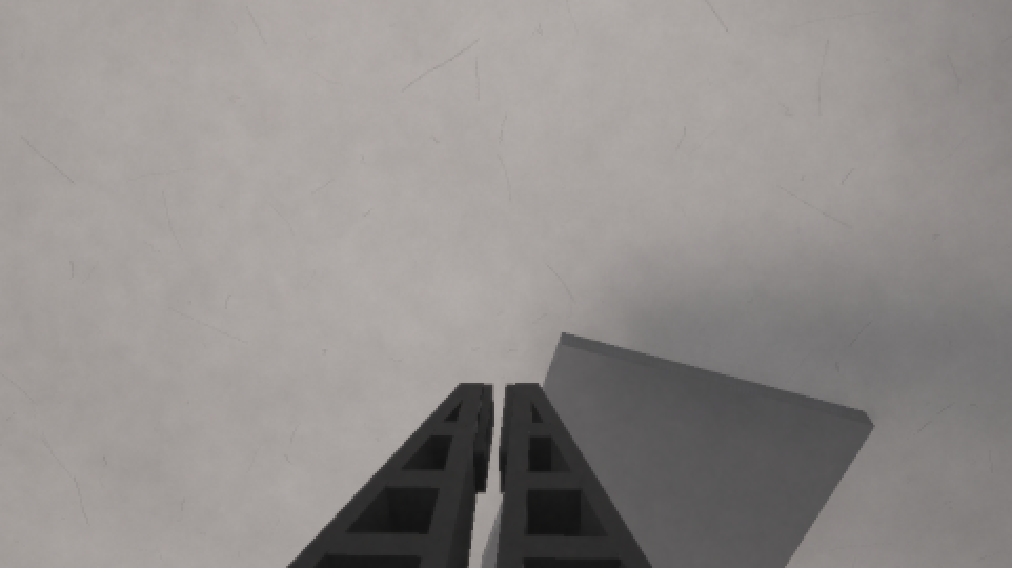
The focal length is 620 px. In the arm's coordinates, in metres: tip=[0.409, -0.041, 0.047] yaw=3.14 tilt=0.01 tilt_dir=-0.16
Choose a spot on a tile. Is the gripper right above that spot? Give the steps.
Tile: pixel (701, 468)
Where the gripper would land: (518, 265)
Gap right in the image ≈ 0.060 m
Gap up in the image ≈ -0.071 m
Image right, in the arm's axes = (cos(yaw), sin(yaw)) = (cos(3.14), sin(3.14)) = (-1.000, 0.002)
Image up, in the arm's axes = (-sin(yaw), cos(yaw)) = (-0.002, -1.000)
Move = gap right · image right + gap up · image up = 0.060 · (-1.000, 0.002) + (-0.071) · (-0.002, -1.000) = (-0.060, 0.071) m
Goal = tip + move = (0.409, -0.041) + (-0.060, 0.071) = (0.349, 0.030) m
Length of the move = √((-0.060)² + 0.071²) = 0.093 m
Lined up (within 0.02 m)? 0.093 ≥ 0.02, so no
